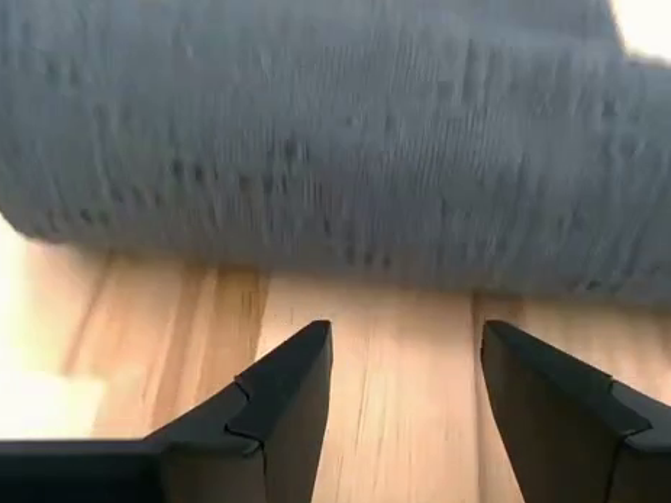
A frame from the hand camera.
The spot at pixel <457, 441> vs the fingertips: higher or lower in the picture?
Lower
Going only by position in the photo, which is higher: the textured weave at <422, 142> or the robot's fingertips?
The textured weave at <422, 142>
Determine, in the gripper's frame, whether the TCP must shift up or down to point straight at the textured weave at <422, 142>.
Up
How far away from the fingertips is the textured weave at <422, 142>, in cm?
Roughly 5 centimeters
